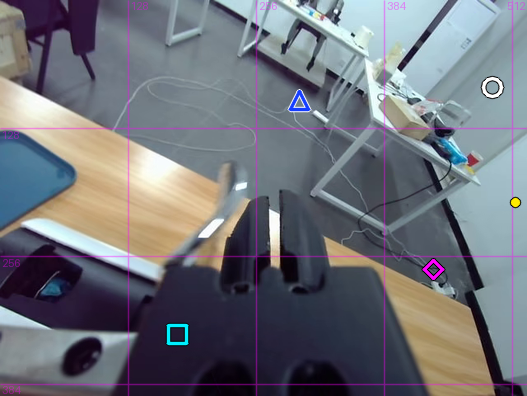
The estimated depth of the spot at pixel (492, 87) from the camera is 10 feet.
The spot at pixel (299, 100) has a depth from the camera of 10 feet.
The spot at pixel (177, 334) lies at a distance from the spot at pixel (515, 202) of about 10 feet.
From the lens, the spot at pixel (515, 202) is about 7 feet away.
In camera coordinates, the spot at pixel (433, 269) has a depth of 7 feet.
